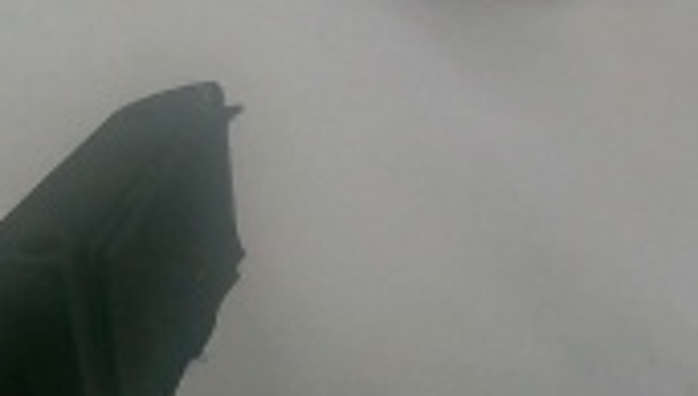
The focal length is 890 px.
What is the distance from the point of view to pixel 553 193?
7.27 inches

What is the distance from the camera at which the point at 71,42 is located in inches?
7.39

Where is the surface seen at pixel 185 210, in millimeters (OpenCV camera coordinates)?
(-15, 1, 86)

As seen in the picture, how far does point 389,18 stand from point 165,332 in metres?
0.140

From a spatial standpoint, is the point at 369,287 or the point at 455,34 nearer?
the point at 369,287

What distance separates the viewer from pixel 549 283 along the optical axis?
171 mm

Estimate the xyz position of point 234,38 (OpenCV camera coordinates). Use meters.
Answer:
(-0.024, -0.035, 0.197)

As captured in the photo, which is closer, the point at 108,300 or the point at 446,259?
the point at 108,300

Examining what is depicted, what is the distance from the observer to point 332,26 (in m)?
0.203

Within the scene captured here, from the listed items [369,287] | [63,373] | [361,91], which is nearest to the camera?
[63,373]

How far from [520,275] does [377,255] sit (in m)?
0.028

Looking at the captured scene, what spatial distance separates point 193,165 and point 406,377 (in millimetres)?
80

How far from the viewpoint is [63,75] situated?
18.3 cm

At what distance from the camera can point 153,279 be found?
0.258ft

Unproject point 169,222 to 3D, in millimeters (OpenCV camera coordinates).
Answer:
(-16, 2, 82)

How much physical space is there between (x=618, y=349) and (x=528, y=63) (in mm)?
75

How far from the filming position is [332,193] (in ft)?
0.577

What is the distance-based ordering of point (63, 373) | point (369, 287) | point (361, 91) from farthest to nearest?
point (361, 91)
point (369, 287)
point (63, 373)

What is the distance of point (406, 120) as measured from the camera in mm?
190

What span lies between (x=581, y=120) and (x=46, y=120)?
0.112 m

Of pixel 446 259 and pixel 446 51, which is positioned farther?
pixel 446 51

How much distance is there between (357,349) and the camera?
15.7cm

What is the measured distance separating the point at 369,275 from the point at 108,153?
3.46 inches
